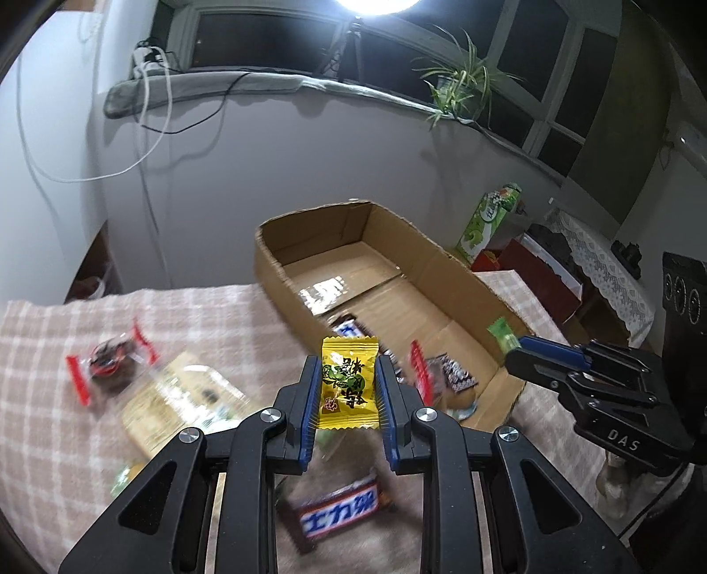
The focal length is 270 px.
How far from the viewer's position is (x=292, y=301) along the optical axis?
203mm

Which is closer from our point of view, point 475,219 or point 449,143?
point 449,143

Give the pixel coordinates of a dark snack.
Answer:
(108, 364)

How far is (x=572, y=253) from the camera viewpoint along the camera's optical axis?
880 mm

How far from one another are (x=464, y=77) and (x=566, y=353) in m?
0.649

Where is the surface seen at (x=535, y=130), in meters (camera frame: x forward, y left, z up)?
(1.394, -1.397, 1.224)

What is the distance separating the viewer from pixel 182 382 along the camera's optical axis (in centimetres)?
14.8

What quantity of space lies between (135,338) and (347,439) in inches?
7.41

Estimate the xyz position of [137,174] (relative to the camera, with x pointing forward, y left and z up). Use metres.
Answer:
(0.416, 0.459, 0.260)

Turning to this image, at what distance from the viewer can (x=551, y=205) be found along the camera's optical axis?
895 mm

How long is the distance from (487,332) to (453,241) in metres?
0.717

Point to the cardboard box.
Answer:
(283, 274)

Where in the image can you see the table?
(53, 336)

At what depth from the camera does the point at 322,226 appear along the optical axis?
0.296m

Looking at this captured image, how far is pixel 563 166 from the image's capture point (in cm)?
141.3

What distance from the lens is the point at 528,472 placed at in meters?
0.051

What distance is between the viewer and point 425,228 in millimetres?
822

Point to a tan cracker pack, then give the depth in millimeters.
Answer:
(177,398), 139 millimeters

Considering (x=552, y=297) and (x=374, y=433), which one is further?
(x=552, y=297)

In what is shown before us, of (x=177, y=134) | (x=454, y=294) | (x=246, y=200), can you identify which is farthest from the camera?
(x=246, y=200)

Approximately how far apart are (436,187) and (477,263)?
293 mm

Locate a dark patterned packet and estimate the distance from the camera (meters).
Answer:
(458,375), 0.216 meters
